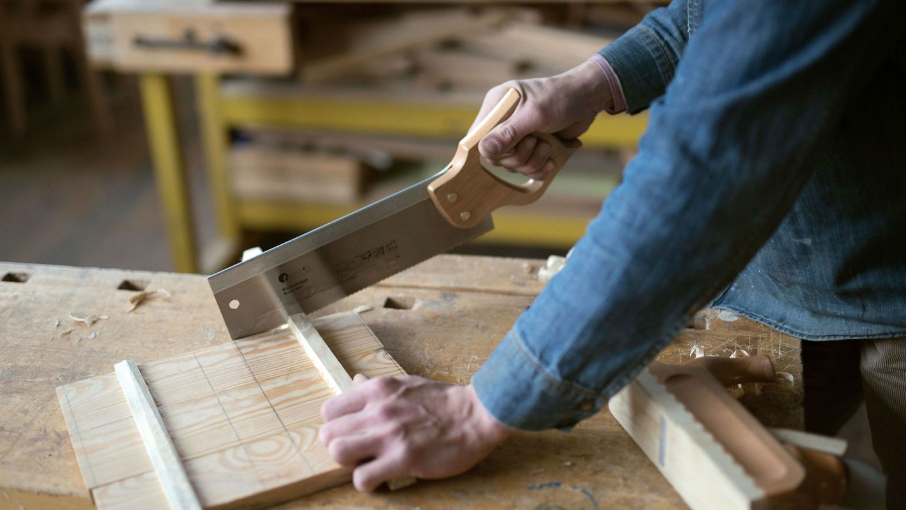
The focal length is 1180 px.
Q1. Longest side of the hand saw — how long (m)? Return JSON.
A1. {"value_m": 0.43}

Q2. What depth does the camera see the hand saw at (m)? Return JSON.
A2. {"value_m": 1.30}

